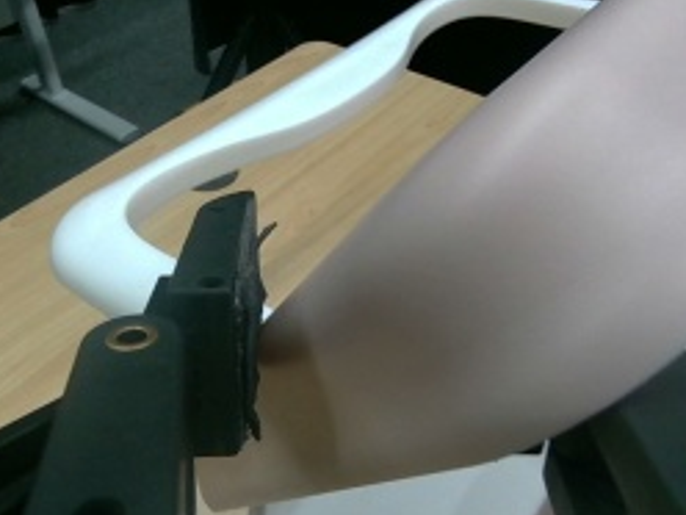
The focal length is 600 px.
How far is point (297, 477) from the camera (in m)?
0.100
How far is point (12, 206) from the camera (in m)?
1.471
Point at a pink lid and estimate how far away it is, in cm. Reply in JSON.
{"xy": [571, 261], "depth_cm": 6.1}
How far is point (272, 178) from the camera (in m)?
0.497
